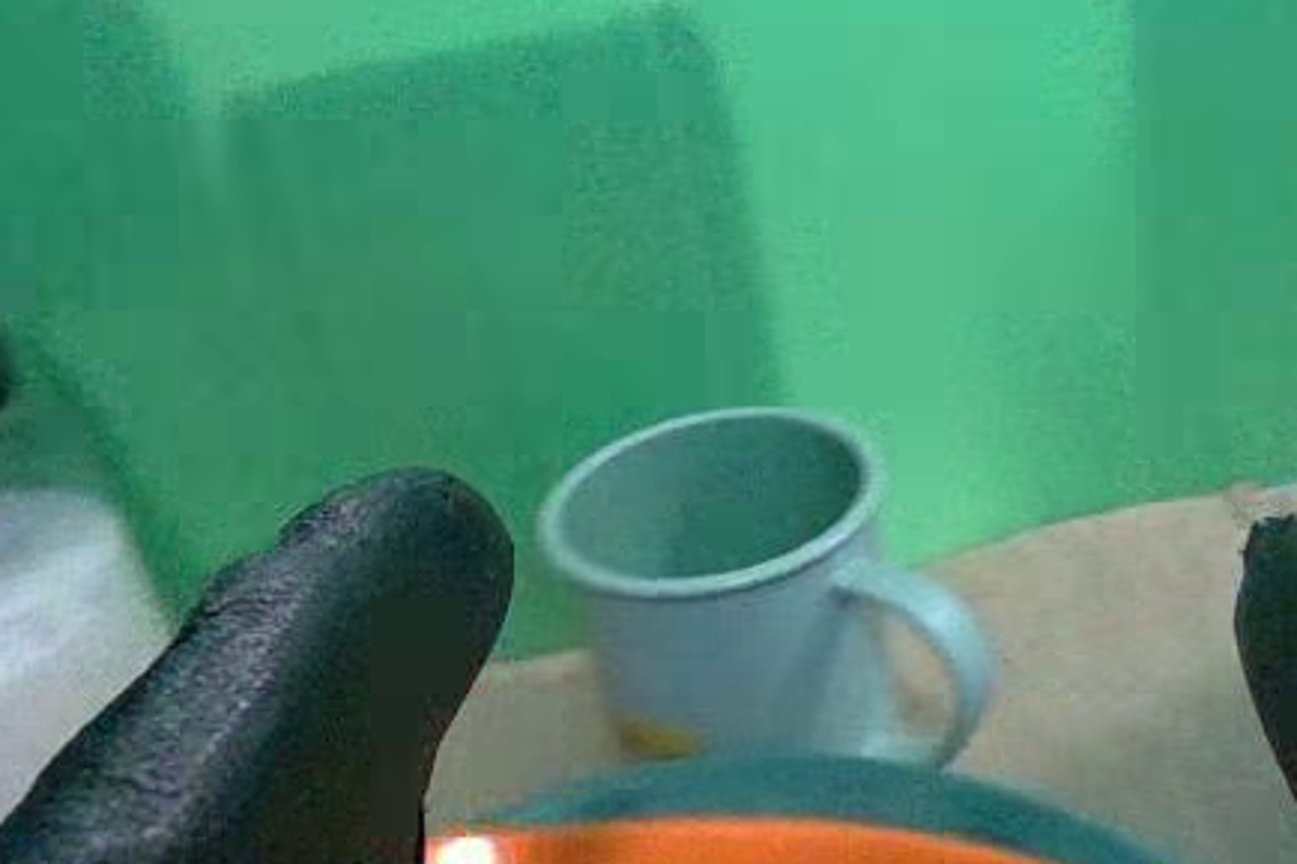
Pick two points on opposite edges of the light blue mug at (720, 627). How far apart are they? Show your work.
Actual size ~ 6.9 cm
Opposite edges: (602, 678), (880, 559)
Size in the image = sqrt((880 - 602)**2 + (678 - 559)**2) = 302 px
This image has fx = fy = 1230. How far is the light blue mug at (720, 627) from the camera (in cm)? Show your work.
Depth = focal length * actual size / size in the image = 1230 * 6.9 / 302 = 28.1 cm
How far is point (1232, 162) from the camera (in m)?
0.35
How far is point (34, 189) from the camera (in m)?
0.30
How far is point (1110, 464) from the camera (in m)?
0.39
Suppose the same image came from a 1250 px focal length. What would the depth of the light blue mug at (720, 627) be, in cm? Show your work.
Depth = focal length * actual size / size in the image = 1250 * 6.9 / 302 = 28.6 cm
